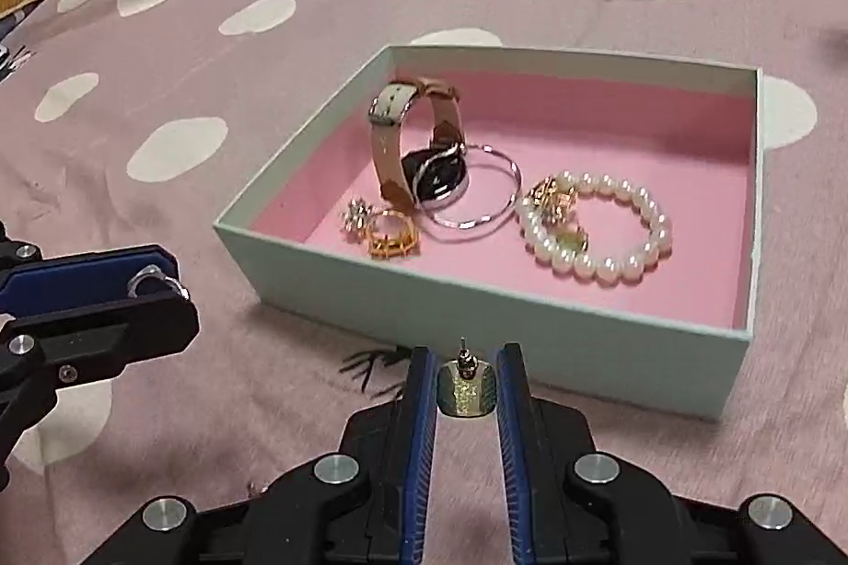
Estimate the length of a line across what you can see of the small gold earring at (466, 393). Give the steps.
Physical span: about 1.6 cm
Endpoints: (466, 347), (466, 419)
Span in pixels = 419 - 347 = 72 px
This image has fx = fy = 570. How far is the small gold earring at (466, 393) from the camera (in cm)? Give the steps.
Depth = focal length * physical span / span in pixels = 570 * 1.6 / 72 = 12.7 cm
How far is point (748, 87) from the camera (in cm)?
23.1
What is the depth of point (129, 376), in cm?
20.5
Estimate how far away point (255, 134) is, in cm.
32.2
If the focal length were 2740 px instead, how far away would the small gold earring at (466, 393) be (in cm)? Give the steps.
Depth = focal length * physical span / span in pixels = 2740 * 1.6 / 72 = 60.9 cm
